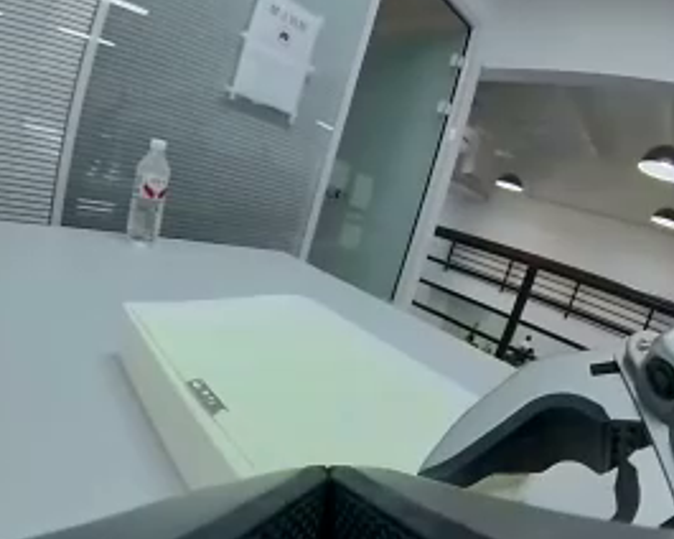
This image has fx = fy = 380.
Work out how far the folder near (283, 380) is from the camera's viewpoint.
A. 81.9 cm B. 47.3 cm C. 15.8 cm D. 27.3 cm
D
Work out how far the surface at (164, 354) is from the camera's viewpoint.
A. 13.1 cm B. 6.7 cm C. 25.8 cm
C
Work out how far the surface at (324, 405) is from the camera's viewpoint.
A. 25.6 cm B. 53.6 cm
A
Work out how far the surface at (230, 372) is from the camera's viewpoint.
A. 10.6 cm B. 26.2 cm C. 16.7 cm
B
Work out how far the surface at (138, 169) is from the camera's viewpoint.
A. 72.2 cm B. 104.7 cm
A
Work out how far the surface at (629, 115) is from the camera's viewpoint.
A. 1397.1 cm B. 649.8 cm C. 302.2 cm D. 3003.8 cm
C
